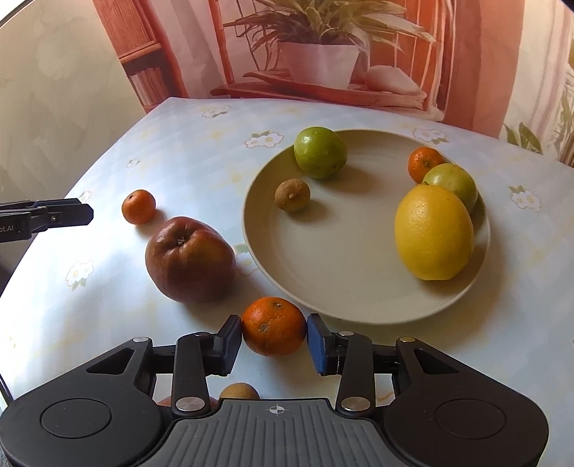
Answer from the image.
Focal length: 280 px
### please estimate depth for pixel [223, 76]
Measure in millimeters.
518 millimeters from the camera.

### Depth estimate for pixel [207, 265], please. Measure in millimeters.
170 millimeters, roughly.

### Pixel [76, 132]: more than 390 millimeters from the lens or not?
yes

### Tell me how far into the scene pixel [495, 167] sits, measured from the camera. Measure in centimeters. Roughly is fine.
It's roughly 25 centimeters from the lens.

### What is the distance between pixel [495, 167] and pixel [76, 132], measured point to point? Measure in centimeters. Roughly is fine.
It's about 110 centimeters.

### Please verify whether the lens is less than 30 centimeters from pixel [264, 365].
yes

